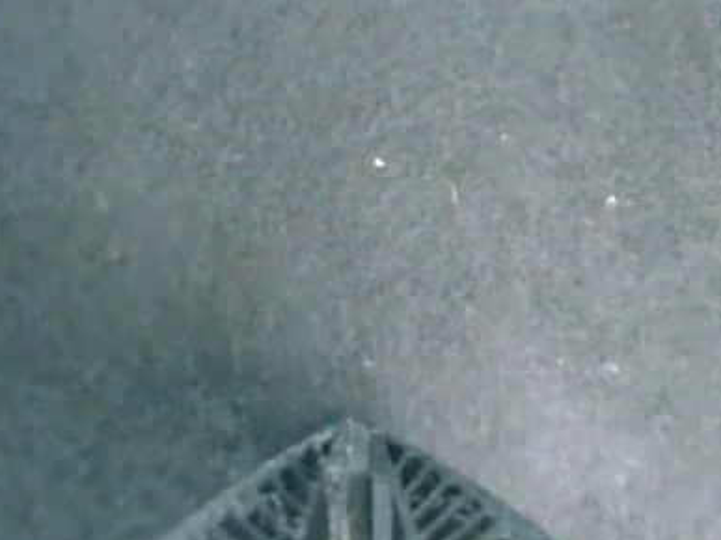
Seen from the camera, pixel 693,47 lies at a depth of 14 centimetres.
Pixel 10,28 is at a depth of 14 centimetres.
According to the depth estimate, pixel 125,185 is 14 centimetres from the camera.
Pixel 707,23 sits 14 centimetres from the camera.
